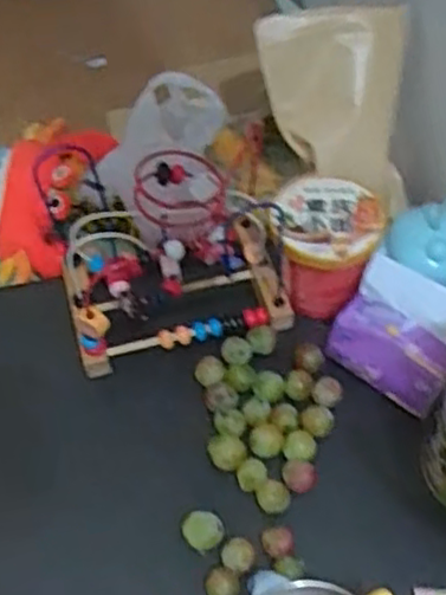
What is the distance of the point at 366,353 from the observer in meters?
0.764

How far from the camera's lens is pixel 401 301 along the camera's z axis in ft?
2.480

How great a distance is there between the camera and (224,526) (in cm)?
69.0

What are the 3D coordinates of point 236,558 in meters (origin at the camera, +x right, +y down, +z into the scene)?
(0.012, 0.232, 0.676)

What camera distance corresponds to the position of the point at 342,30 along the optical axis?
0.884 metres

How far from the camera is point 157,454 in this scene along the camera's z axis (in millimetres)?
742

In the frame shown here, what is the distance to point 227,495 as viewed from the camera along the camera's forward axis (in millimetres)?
715

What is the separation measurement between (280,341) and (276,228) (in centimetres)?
12.6

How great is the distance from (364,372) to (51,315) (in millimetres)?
332

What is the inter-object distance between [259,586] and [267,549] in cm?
5.8

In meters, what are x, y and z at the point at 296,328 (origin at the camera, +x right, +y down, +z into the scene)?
(0.080, 0.035, 0.851)

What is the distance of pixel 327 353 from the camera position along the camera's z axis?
0.811 m

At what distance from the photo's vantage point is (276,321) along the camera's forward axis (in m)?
0.835

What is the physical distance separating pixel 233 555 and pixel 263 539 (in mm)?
30

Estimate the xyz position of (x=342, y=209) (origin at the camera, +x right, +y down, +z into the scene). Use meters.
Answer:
(0.123, -0.088, 0.809)

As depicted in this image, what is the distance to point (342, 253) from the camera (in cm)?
77.2
